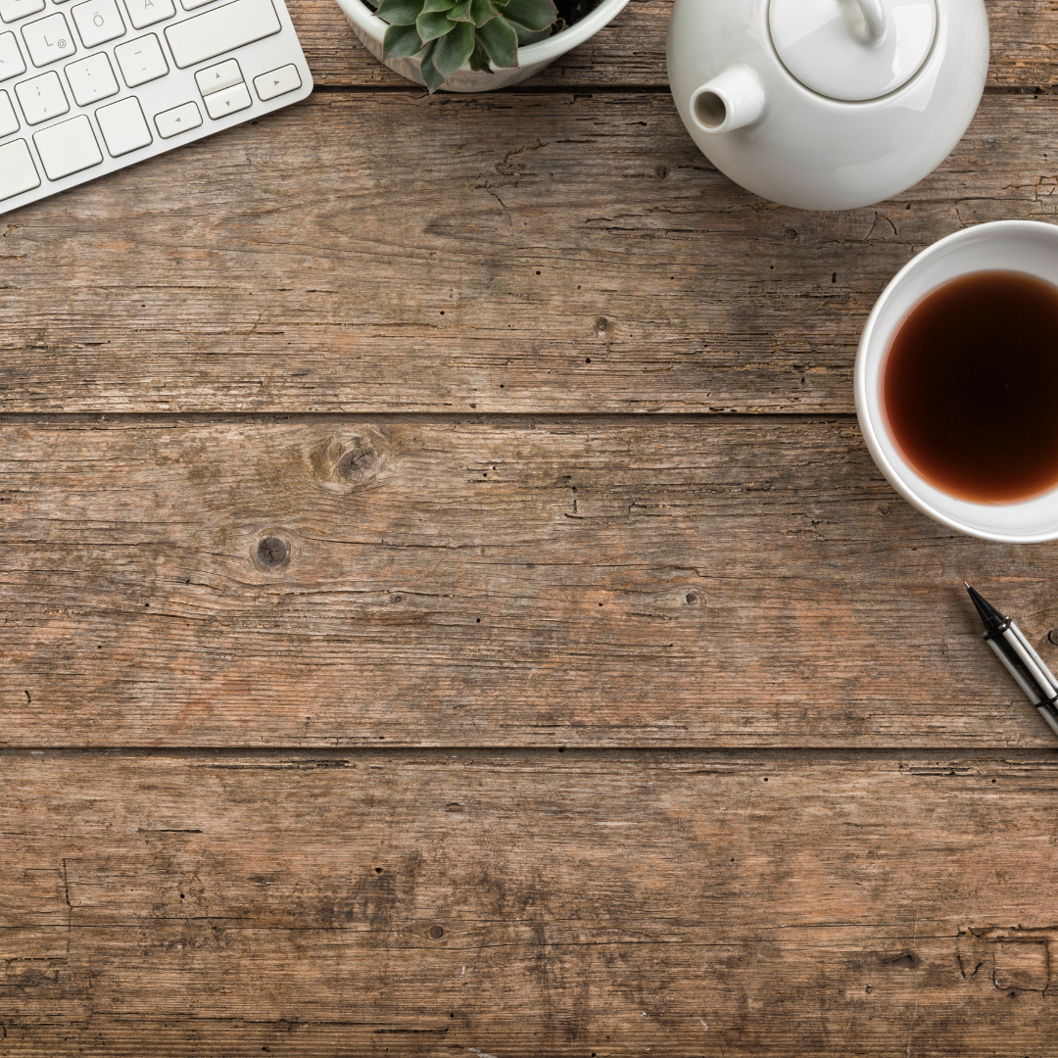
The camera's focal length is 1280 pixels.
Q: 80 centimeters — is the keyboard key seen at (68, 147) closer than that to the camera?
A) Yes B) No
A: A
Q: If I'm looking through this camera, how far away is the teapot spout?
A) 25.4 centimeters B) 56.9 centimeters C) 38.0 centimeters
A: C
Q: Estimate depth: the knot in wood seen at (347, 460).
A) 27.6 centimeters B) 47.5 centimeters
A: B
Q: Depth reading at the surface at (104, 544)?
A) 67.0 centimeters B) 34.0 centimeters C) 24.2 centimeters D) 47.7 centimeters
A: D
